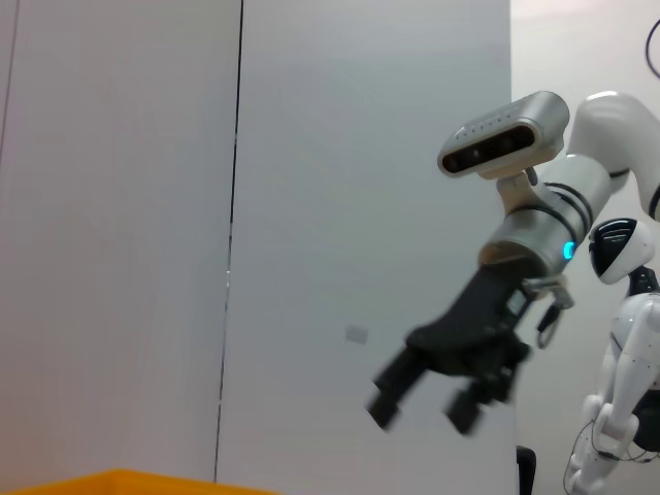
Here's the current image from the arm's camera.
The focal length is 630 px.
Compute the depth of pixel [46, 88] in camera coordinates. Answer: The scene depth at pixel [46, 88] is 62.6 cm.
What is the distance between the camera and pixel [166, 336]? Answer: Relative to the camera, pixel [166, 336] sits at a depth of 79.1 cm.
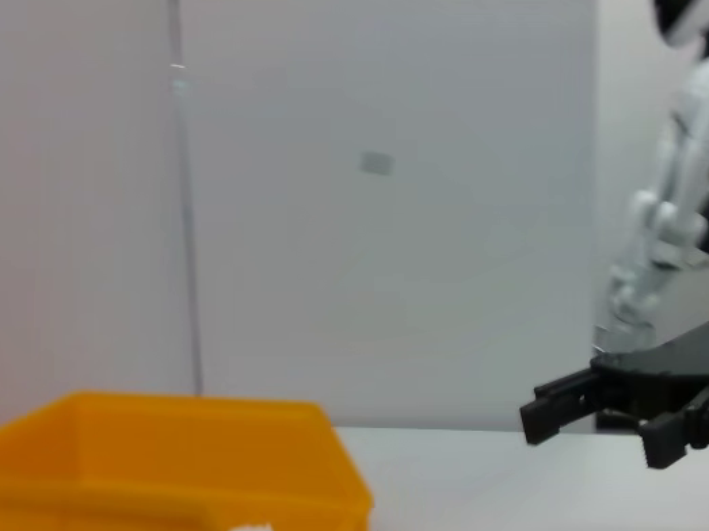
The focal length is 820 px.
Compute the depth of pixel [641, 279] in camera coordinates. Answer: The scene depth at pixel [641, 279] is 184.2 cm.
What is the distance between the camera and pixel [231, 528]? Answer: Relative to the camera, pixel [231, 528] sits at a depth of 53.4 cm.
